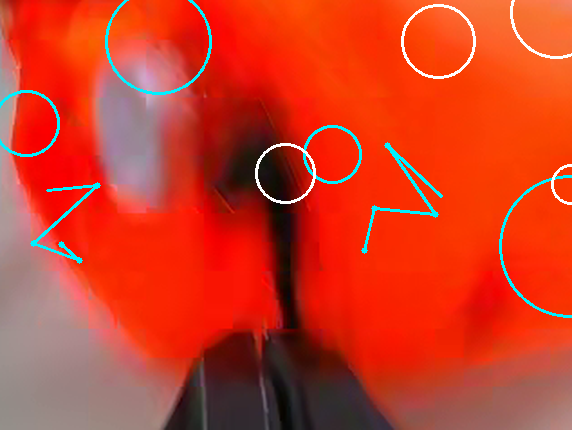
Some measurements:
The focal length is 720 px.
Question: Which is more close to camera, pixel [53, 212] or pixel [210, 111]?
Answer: Pixel [210, 111]

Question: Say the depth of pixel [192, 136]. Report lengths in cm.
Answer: 11.4 centimeters

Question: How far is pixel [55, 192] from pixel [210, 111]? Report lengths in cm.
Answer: 4.5 centimeters

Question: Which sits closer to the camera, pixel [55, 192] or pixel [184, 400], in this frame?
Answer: Pixel [184, 400]

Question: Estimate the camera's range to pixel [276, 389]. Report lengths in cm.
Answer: 7.4 centimeters

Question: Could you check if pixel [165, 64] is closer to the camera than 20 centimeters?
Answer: Yes

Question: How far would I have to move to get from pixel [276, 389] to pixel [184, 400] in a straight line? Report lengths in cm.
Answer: 1.0 centimeters

